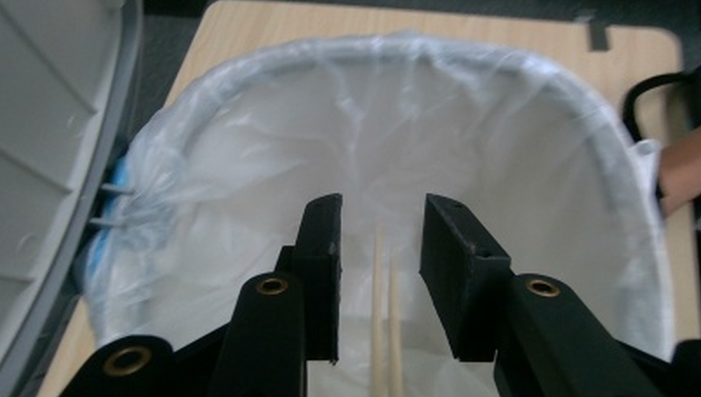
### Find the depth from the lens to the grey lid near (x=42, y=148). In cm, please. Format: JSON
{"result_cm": 12.1}

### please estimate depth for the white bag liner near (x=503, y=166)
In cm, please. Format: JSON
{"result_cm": 22.8}

